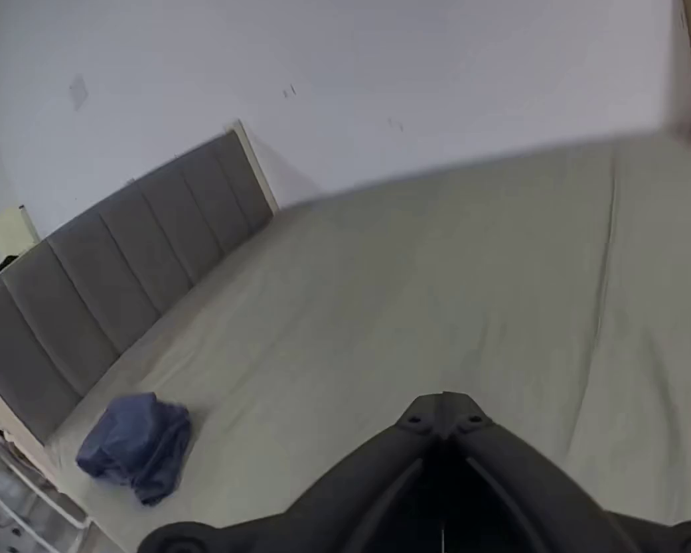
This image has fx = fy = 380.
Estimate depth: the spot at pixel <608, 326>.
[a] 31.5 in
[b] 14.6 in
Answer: b
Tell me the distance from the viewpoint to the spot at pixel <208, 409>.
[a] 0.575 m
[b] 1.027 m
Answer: a
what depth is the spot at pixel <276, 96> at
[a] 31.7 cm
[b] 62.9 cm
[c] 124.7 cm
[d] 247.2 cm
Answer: c
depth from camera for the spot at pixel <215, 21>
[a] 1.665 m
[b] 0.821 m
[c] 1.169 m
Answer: c
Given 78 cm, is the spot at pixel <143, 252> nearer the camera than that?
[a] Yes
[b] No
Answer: b
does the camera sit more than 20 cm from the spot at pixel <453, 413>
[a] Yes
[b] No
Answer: b
